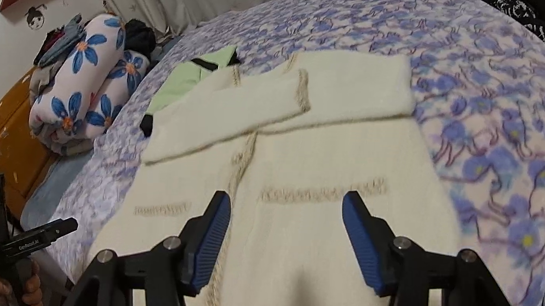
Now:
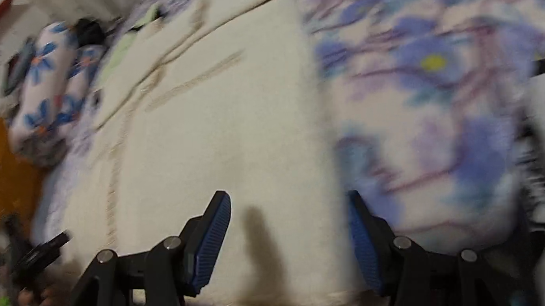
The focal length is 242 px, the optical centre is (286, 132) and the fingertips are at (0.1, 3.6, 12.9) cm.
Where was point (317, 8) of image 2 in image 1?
[442, 152]
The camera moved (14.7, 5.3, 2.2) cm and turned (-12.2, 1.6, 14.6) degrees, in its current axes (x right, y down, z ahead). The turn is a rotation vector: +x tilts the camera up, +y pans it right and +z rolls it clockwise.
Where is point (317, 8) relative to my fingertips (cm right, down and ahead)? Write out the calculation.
Match in image 1: (442, 152)
Lens distortion: too large to triangulate
Depth by eye: about 23.2 cm
Right of the camera: about 3.4 cm
Down from the camera: about -13.3 cm
Offset = (right, down, depth) - fingertips = (3.4, -13.3, 23.2) - (0.1, 3.6, 12.9) = (3.3, -16.9, 10.3) cm
Between the fingers? no
